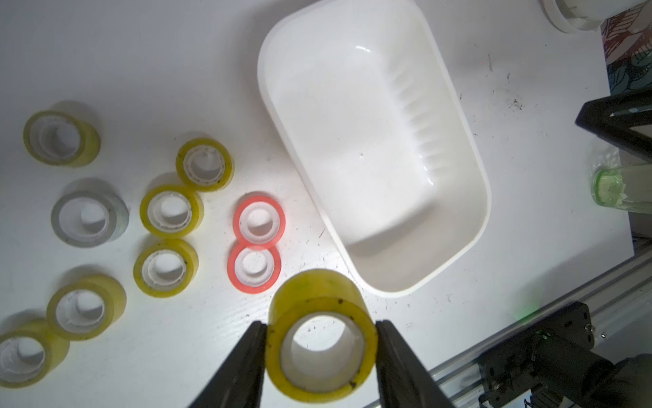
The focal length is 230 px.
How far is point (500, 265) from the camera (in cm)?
31.5
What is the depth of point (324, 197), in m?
0.255
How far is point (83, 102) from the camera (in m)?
0.207
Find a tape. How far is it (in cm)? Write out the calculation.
Position in the image: (311, 376)
Edge pixels: (267, 331), (377, 341)
Apparent size = sqrt((377 - 267)**2 + (341 - 331)**2) = 110 px
Physical size ~ 4.1 cm
Depth = focal length * physical size / apparent size = 230 * 4.1 / 110 = 8.6 cm
